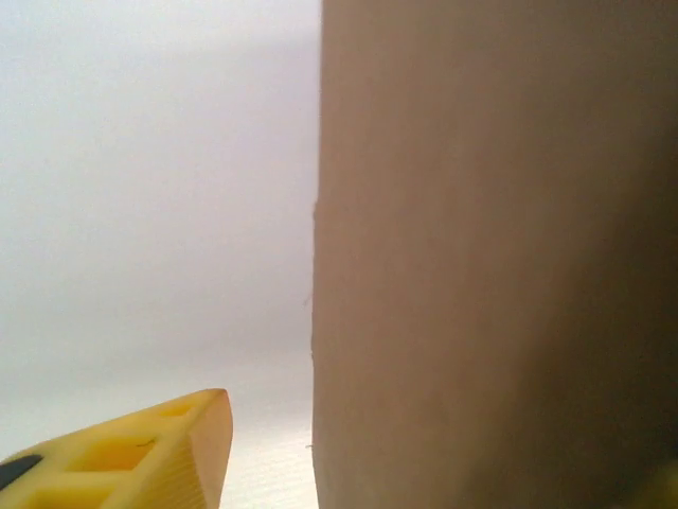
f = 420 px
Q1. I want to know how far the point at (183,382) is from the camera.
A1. approx. 24.2 centimeters

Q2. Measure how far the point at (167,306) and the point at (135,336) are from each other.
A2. approx. 2.5 centimeters

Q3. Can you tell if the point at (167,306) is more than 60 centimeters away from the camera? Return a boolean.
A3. false

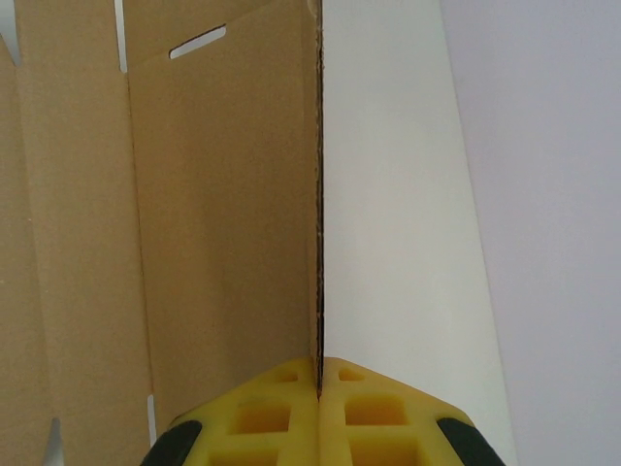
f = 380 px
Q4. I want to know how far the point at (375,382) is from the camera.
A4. approx. 7.7 centimeters

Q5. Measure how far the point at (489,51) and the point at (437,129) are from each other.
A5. approx. 11.4 centimeters

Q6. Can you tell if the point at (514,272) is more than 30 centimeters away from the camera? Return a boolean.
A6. true

